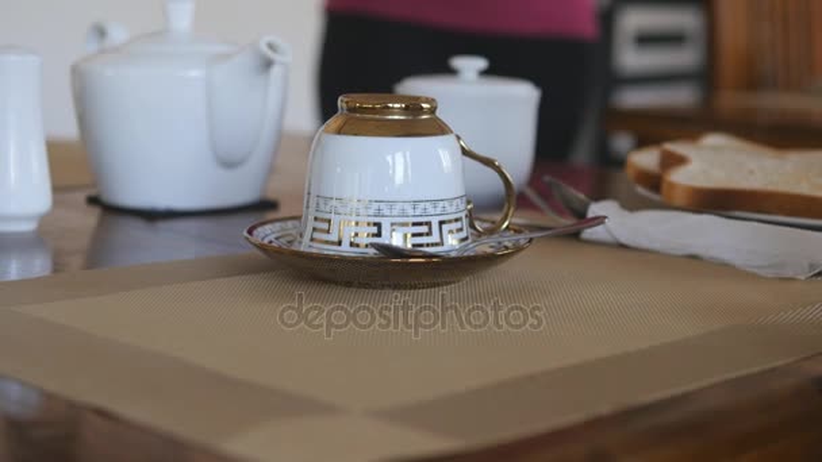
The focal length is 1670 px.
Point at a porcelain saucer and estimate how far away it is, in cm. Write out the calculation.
Position in the image: (375, 265)
Opposite edges: (248, 241), (523, 249)
Apparent size = √((523 - 248)² + (249 - 241)²) = 275 px
Actual size ≈ 13.9 cm
Distance from the camera = focal length · actual size / apparent size = 1670 · 13.9 / 275 = 84.4 cm
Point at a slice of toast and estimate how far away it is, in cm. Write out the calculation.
Position in the image: (652, 160)
Opposite edges: (625, 172), (768, 147)
Apparent size = √((768 - 625)² + (172 - 147)²) = 145 px
Actual size ≈ 9.9 cm
Distance from the camera = focal length · actual size / apparent size = 1670 · 9.9 / 145 = 114.0 cm
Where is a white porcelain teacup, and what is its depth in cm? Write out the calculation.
Position in the image: (391, 178)
Opposite edges: (310, 176), (513, 184)
Apparent size = √((513 - 310)² + (184 - 176)²) = 203 px
Actual size ≈ 10.4 cm
Distance from the camera = focal length · actual size / apparent size = 1670 · 10.4 / 203 = 85.6 cm
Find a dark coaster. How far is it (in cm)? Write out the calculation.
Position in the image: (184, 214)
Opposite edges: (87, 203), (279, 207)
Apparent size = √((279 - 87)² + (207 - 203)²) = 192 px
Actual size ≈ 12.8 cm
Distance from the camera = focal length · actual size / apparent size = 1670 · 12.8 / 192 = 111.3 cm
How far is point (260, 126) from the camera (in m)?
1.088
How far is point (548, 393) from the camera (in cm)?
71.5
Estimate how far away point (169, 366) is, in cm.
73.6
